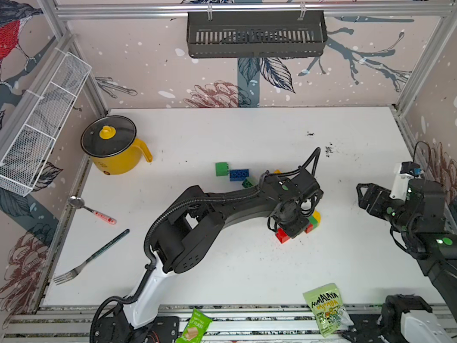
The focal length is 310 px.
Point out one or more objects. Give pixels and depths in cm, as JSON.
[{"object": "black hanging wire basket", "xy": [210, 34], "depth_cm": 95.5}, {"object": "white wire mesh basket", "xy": [50, 112], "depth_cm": 94.9}, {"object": "large green snack bag", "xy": [325, 302], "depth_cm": 78.4}, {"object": "yellow pot with black lid", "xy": [111, 142], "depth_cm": 100.8}, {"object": "small green snack packet", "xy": [196, 328], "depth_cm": 74.5}]
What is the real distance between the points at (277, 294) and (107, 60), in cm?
93.2
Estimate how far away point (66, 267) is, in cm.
85.9
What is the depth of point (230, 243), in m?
0.902
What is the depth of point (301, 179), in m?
0.750
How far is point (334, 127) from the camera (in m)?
1.186
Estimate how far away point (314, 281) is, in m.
0.831
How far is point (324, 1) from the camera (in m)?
0.958
